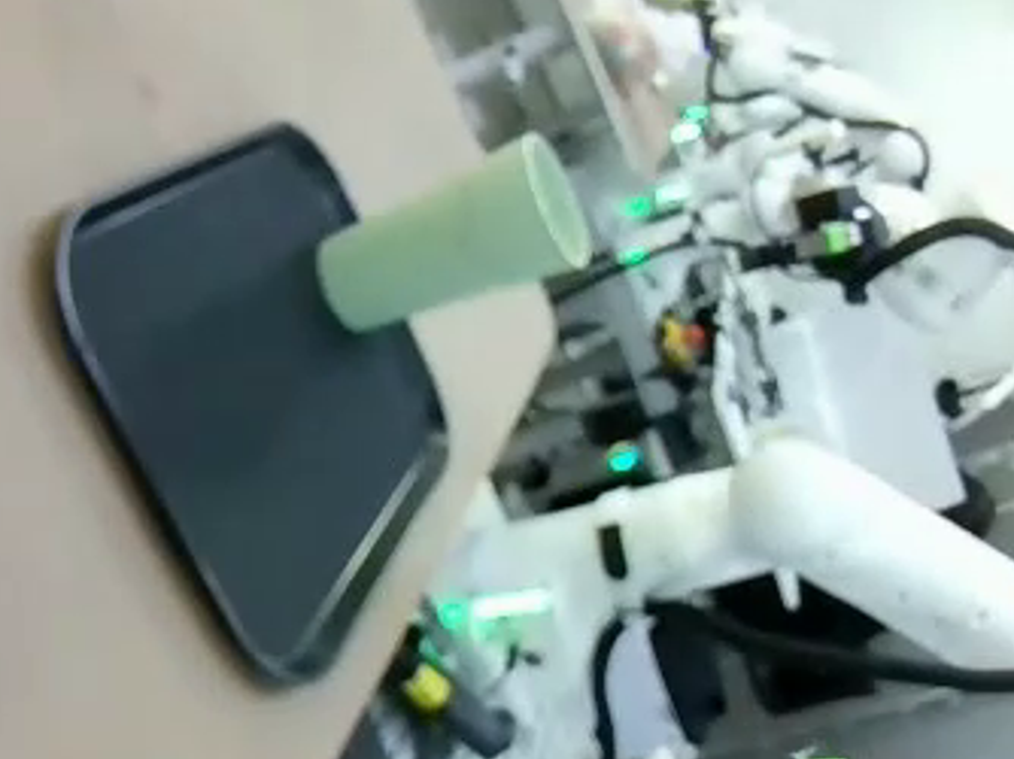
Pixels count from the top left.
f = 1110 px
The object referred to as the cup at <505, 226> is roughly 6.8 inches long.
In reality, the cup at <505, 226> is 2.7 inches wide.
